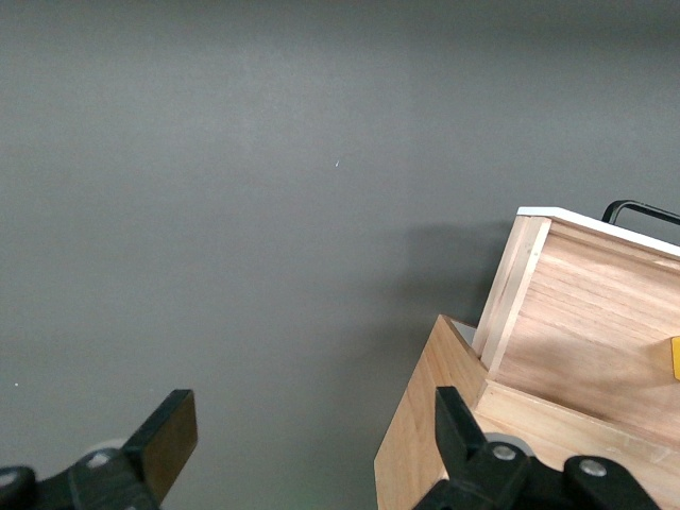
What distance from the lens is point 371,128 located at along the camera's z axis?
1.783ft

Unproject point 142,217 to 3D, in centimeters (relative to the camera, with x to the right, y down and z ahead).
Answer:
(-28.0, -5.9, 57.2)

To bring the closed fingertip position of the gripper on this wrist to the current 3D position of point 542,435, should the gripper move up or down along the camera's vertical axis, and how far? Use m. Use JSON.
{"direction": "down", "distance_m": 0.104}

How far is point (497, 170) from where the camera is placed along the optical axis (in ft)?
1.808

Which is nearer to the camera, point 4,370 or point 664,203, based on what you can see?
point 664,203

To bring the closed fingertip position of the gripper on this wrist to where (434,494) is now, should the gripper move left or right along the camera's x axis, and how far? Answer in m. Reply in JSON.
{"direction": "right", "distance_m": 0.029}

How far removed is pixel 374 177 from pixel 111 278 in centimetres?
40.4

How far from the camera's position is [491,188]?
1.824 feet

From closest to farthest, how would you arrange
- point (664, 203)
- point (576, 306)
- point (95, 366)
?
point (576, 306) → point (664, 203) → point (95, 366)

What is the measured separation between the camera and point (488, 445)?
0.111 m

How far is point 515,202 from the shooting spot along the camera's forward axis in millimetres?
559

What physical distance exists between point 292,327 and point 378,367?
140 mm

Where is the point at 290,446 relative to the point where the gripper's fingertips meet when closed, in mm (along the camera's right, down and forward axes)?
(-72, 230, 476)

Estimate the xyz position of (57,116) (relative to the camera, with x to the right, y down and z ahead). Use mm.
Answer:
(-383, -192, 547)

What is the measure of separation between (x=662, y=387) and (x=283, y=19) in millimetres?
660

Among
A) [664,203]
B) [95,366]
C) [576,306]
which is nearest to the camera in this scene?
[576,306]

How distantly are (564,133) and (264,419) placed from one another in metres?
0.592

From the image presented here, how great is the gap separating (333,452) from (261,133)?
0.487 metres

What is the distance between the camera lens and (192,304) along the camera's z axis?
0.596 metres

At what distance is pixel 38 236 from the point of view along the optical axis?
580 millimetres

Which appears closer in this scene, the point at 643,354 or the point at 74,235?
the point at 643,354

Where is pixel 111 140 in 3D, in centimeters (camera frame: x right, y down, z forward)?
(-31.4, -16.1, 55.2)

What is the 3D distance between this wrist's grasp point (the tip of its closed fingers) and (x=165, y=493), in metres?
0.060

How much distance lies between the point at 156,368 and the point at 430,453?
41.7 centimetres

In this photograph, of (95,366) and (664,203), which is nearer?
(664,203)

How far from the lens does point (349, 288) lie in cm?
58.7

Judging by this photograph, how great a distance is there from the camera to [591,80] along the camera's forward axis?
1.728 ft
